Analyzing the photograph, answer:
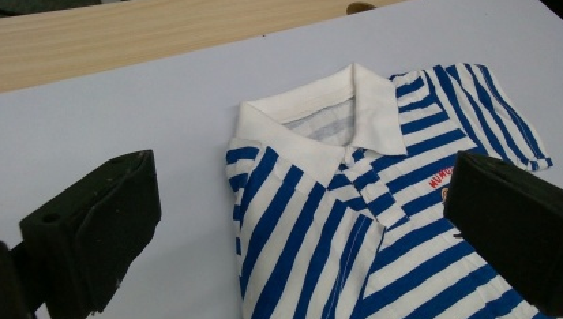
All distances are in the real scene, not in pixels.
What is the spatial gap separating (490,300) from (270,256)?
14.9 cm

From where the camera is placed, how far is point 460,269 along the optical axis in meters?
0.19

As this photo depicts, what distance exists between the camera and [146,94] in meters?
0.21

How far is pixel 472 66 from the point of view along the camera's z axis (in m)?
0.29

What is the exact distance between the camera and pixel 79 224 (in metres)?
0.06

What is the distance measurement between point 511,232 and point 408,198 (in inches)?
5.70

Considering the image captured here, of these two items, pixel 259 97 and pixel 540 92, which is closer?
pixel 259 97

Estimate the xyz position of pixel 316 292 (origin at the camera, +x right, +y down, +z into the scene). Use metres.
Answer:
(0.019, 0.072, 0.158)

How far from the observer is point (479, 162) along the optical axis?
8.1cm

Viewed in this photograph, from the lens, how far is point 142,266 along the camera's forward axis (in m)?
0.16

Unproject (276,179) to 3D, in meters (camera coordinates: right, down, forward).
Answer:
(-0.003, 0.012, 0.178)

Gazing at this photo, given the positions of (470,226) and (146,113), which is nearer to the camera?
(470,226)

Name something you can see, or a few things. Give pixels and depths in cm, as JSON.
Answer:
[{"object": "collar", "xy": [322, 123], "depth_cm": 22.3}]

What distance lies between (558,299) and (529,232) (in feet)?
0.04

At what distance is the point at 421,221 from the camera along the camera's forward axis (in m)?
0.20

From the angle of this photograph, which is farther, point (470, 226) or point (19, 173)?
point (19, 173)

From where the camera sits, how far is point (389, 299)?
0.18 m

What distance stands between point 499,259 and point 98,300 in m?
0.10
